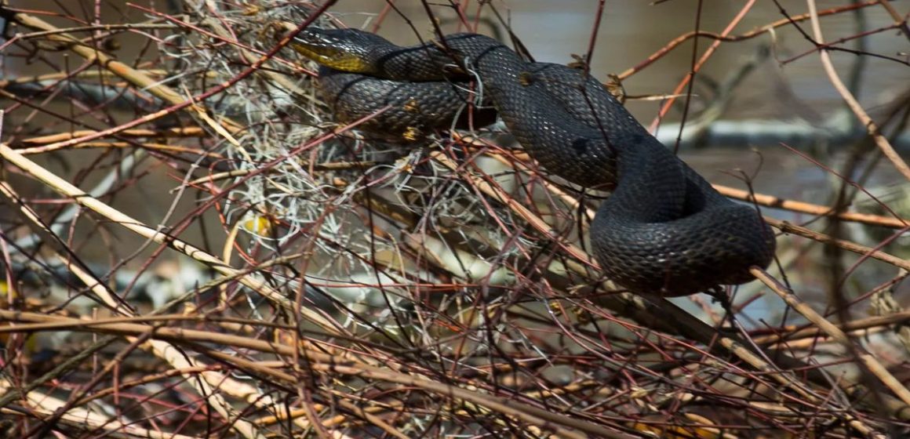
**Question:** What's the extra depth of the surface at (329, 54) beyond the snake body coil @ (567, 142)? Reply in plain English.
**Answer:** It's 120 mm deeper.

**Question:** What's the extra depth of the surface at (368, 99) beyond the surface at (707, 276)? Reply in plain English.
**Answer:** It's 142 mm deeper.

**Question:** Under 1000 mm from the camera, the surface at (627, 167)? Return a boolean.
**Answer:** True

